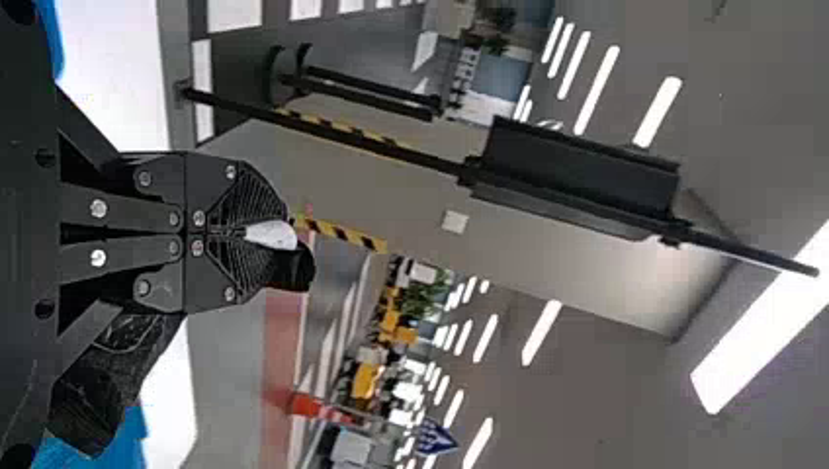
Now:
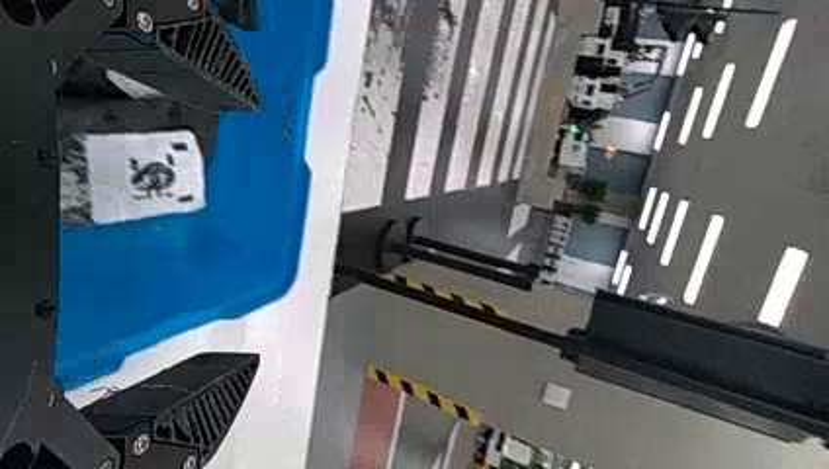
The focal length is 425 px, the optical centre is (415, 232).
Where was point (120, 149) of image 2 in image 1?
out of view
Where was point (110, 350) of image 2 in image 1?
out of view
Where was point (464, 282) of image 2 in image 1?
[363, 114]
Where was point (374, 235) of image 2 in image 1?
[258, 64]
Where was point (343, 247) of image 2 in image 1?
[218, 75]
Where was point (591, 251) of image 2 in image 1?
[496, 86]
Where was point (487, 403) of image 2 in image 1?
[392, 233]
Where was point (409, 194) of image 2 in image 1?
[295, 14]
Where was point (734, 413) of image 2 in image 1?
[598, 222]
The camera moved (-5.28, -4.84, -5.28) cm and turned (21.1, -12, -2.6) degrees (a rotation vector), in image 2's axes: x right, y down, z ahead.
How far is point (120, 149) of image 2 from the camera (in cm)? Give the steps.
Match in image 1: out of view, so can't triangulate
Depth ~ 23.9 cm
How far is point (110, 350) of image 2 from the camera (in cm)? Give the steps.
Match in image 1: out of view, so can't triangulate
Depth ~ 24.9 cm
